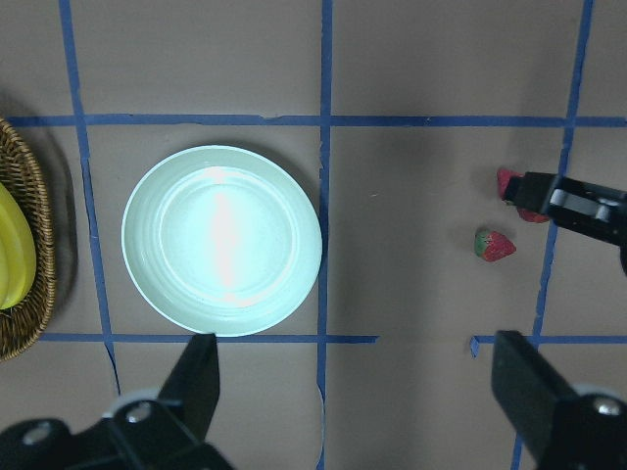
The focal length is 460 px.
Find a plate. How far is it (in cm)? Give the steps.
Location: (222, 240)
Edges: (121, 240), (320, 240)
Size in the image = 320 - 121 = 199 px
True size: about 19.6 cm
Depth = focal length * true size / size in the image = 460 * 19.6 / 199 = 45.3 cm
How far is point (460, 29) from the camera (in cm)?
42.1
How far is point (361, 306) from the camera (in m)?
0.499
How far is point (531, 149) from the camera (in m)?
0.452
